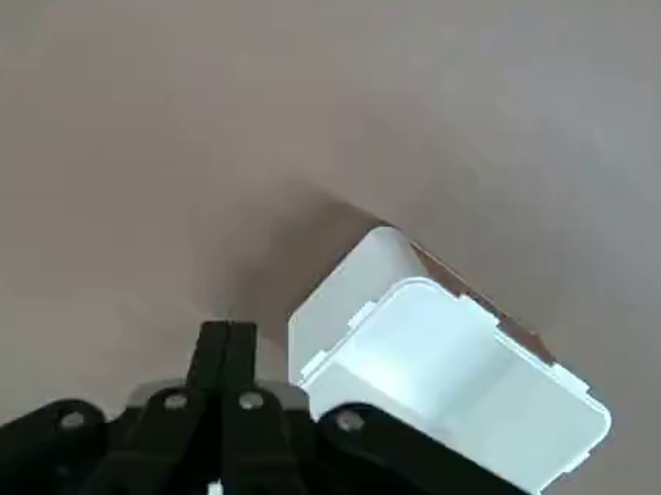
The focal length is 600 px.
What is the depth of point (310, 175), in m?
0.486
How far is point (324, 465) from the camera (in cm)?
10.1
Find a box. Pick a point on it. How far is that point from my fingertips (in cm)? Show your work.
Where the fingertips would meet: pixel (231, 354), depth ≈ 15.6 cm
Box: pixel (445, 365), depth ≈ 54.1 cm
Forward = object depth - fingertip depth = 54.1 - 15.6 = 38.5 cm
Right of the fingertips ≈ 17.5 cm
Down from the fingertips ≈ 13.6 cm
Total distance = sqrt(forward^2 + right^2 + down^2) = sqrt(38.5^2 + 17.5^2 + 13.6^2) = 44.4 cm
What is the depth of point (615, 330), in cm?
54.3
